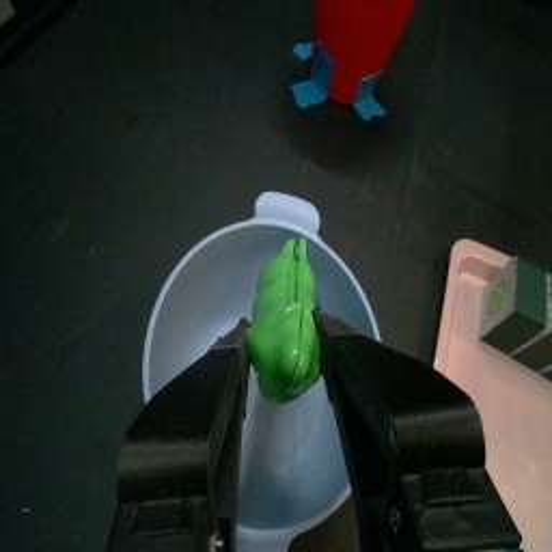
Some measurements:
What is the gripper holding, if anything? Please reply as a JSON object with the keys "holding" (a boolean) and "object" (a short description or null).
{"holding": true, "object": "shiny green vegetable-shaped item"}
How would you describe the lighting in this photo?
The lighting is dim, leaving much of the scene dark.
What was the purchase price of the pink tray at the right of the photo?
The photo cannot show this.
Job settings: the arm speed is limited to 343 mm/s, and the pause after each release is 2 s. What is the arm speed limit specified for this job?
The arm speed is limited to 343 mm/s.
Does pixel column 432, row 343 or pixel column 225, row 277 sit farther from the camera? Tell me briefly.
Pixel column 432, row 343, it's more distant.
